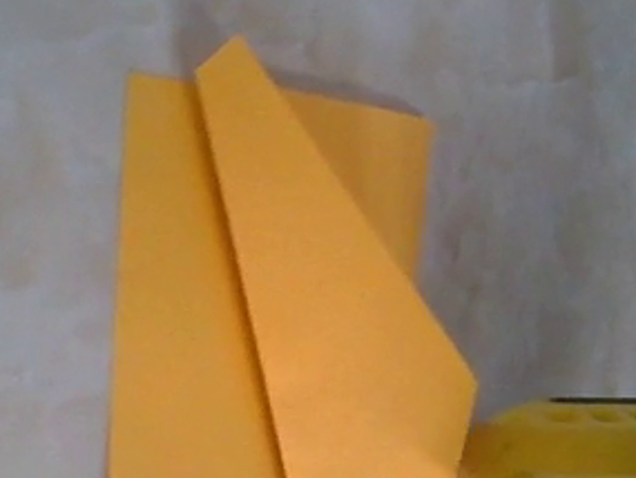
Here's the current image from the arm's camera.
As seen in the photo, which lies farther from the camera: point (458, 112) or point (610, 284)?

point (610, 284)

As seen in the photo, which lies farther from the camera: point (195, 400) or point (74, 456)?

point (195, 400)

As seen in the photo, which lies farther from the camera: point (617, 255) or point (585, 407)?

point (617, 255)

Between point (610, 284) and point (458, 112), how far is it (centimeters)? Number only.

13.7

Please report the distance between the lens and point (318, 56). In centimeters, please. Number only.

19.5

